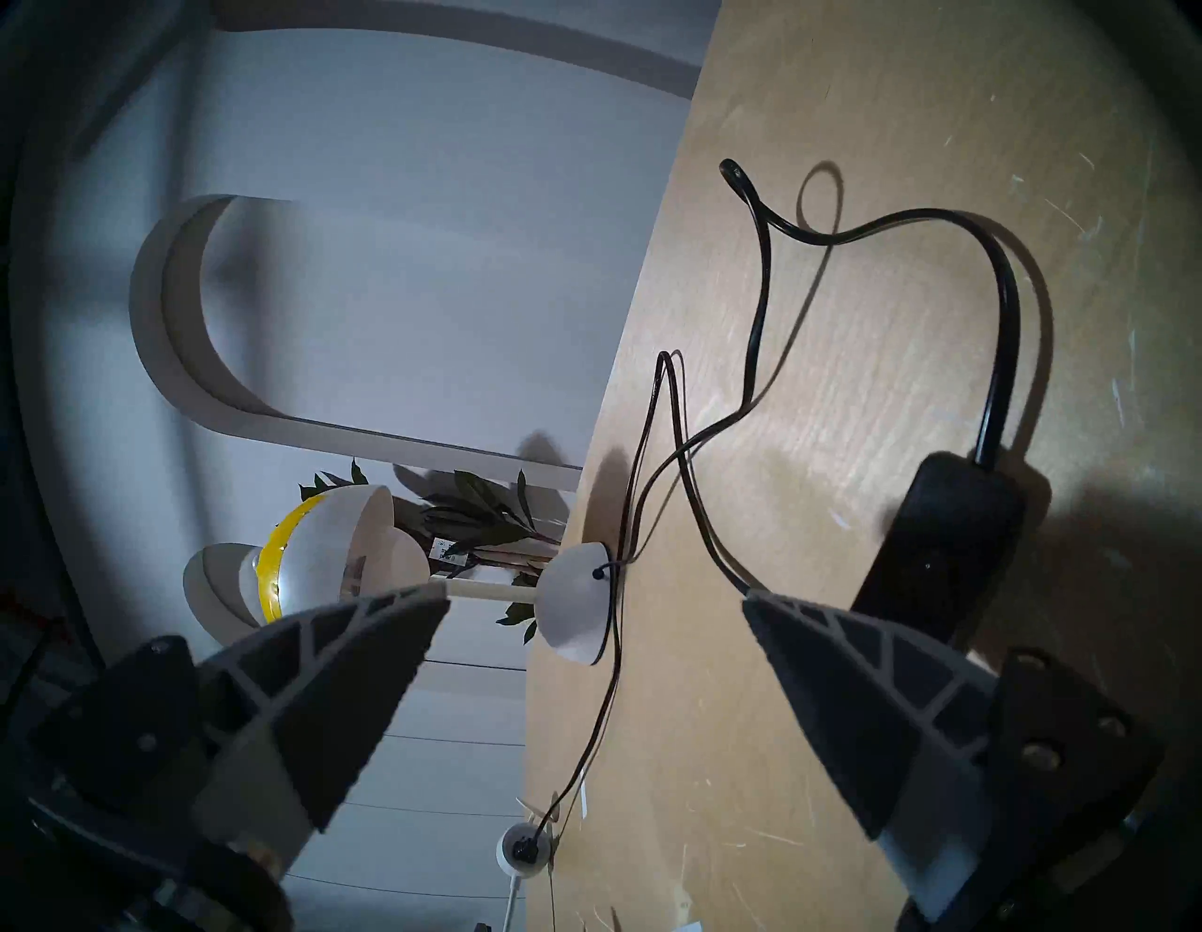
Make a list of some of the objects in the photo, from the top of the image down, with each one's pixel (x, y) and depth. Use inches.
- black cable: [986, 449], 3.7 in
- green leafy plant: [476, 518], 62.8 in
- black power adapter: [957, 526], 3.8 in
- white desk lamp: [343, 543], 13.4 in
- white round device: [519, 832], 18.3 in

